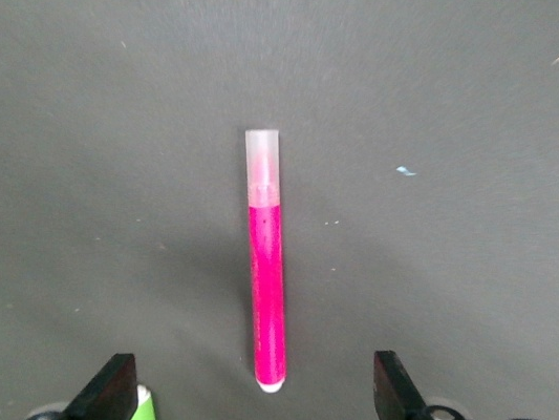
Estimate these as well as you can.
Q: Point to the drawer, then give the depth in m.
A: I don't see the drawer anywhere in the frame.
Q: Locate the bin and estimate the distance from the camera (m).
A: I can't see the bin here.
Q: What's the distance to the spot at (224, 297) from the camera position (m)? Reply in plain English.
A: From the viewpoint of this photo, the spot at (224, 297) is 0.210 m away.
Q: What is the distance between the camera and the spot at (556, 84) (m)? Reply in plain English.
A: Seen from the camera, the spot at (556, 84) lies at a depth of 0.182 m.
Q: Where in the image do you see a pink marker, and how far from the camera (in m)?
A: (266, 273), 0.190 m
